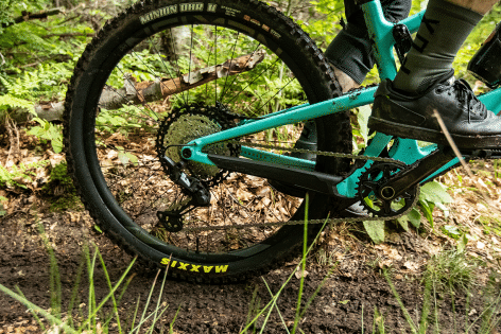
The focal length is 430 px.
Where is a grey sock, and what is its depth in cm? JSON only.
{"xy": [435, 46], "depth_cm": 84.6}
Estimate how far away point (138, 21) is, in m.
1.034
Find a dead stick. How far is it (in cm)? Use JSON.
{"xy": [196, 77], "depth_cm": 142.3}
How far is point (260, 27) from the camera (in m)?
0.995
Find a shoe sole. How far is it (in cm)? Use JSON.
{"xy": [442, 137], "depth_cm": 87.1}
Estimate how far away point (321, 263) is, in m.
1.202
